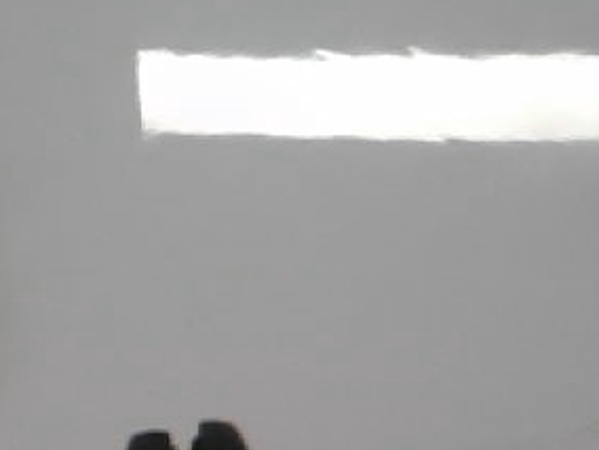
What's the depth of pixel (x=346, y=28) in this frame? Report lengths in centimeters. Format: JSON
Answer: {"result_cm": 29.1}
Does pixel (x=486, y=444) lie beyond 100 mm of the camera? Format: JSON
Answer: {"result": true}
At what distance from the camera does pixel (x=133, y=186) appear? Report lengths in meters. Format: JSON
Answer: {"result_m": 0.277}
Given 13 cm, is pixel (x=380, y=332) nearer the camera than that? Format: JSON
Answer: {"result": false}
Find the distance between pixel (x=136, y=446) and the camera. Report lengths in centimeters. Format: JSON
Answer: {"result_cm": 10.8}
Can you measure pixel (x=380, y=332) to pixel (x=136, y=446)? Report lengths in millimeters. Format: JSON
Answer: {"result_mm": 161}
